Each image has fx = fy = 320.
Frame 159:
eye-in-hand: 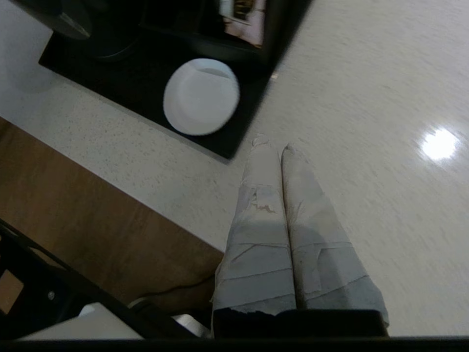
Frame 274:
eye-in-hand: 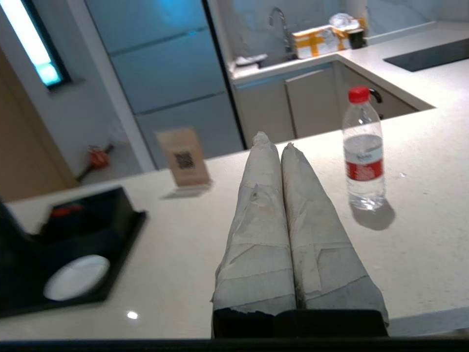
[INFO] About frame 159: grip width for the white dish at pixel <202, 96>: 10.2 centimeters
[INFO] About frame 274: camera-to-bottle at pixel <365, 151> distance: 51.0 centimeters
